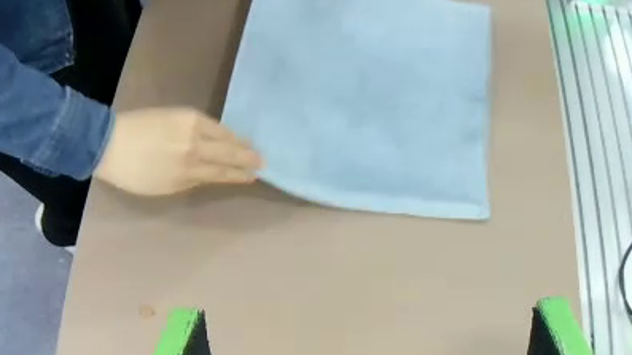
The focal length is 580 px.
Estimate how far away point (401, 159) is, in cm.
70.7
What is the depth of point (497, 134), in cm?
73.5
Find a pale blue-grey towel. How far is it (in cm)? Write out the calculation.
Pixel: (358, 94)
Opposite edges: (237, 63), (487, 126)
Size in the image = √((487 - 237)² + (126 - 63)²) = 258 px
Physical size ≈ 33.1 cm
Depth = focal length · physical size / size in the image = 580 · 33.1 / 258 = 74.4 cm
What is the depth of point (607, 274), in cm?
81.2
